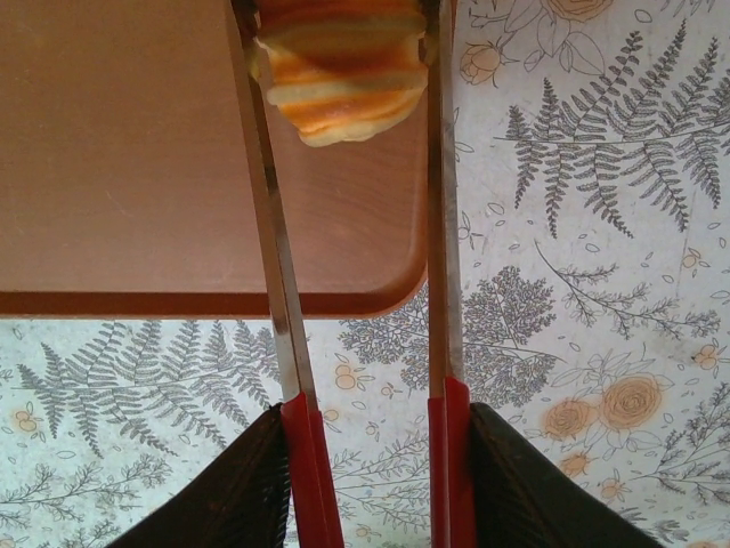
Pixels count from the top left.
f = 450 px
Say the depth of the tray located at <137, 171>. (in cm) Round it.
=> 20 centimeters.
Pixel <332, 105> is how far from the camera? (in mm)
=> 160 millimeters.
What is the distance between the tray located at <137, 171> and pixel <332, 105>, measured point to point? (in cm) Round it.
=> 10 centimeters.
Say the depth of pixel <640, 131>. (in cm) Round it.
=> 22 centimeters.
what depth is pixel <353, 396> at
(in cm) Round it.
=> 26 centimeters.
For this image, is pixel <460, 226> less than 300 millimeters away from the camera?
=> Yes.
